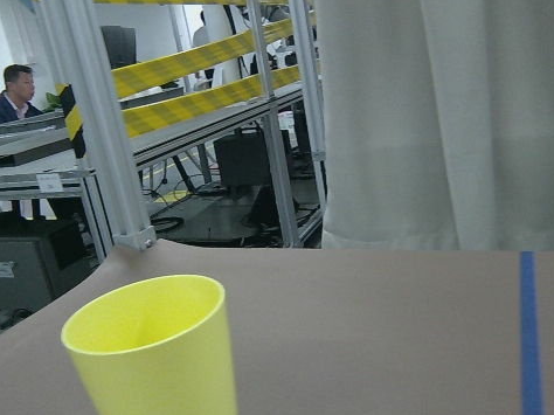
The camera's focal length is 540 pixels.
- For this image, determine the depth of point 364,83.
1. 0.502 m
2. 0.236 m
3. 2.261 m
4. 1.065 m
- 4
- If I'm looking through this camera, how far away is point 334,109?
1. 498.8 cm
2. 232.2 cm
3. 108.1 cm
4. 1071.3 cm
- 3
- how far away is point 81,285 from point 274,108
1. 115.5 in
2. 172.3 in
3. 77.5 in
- 3
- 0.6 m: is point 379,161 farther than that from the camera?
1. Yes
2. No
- 1
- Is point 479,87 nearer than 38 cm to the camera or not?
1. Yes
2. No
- 2
